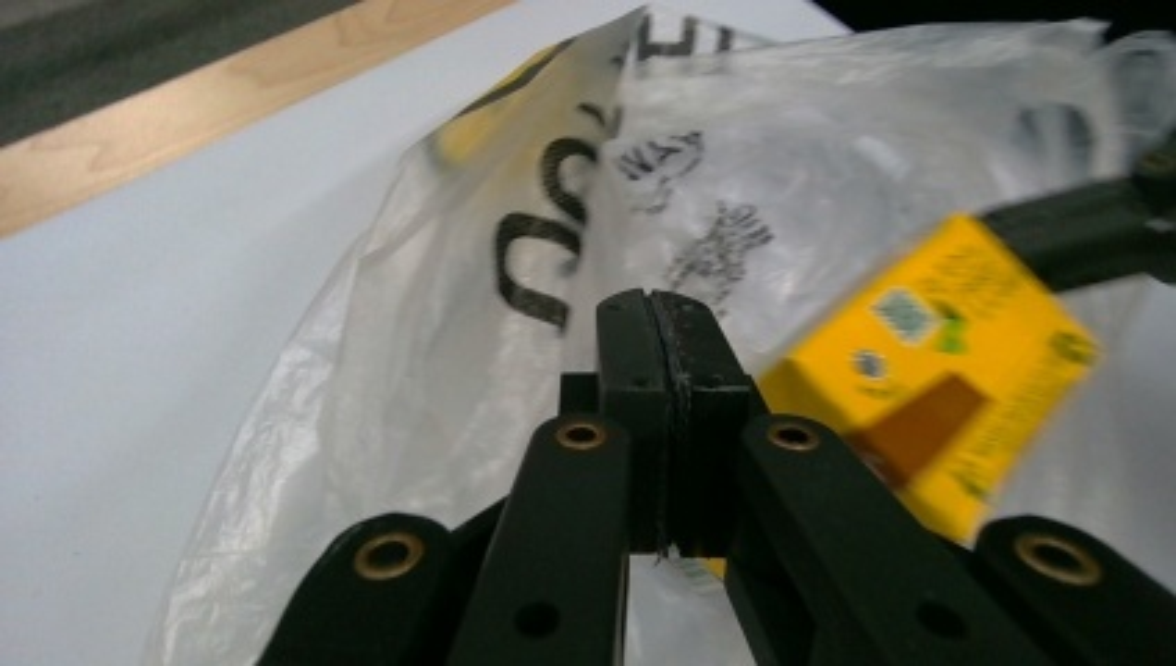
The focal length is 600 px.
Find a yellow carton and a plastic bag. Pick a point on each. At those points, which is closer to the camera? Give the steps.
Yellow carton: at (936, 367), depth ≈ 10.6 cm
Plastic bag: at (472, 334), depth ≈ 19.9 cm
Compare the depths: 10.6 < 19.9
Closer: yellow carton
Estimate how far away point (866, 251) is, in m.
0.245
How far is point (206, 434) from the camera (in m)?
0.177
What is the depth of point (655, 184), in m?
0.245
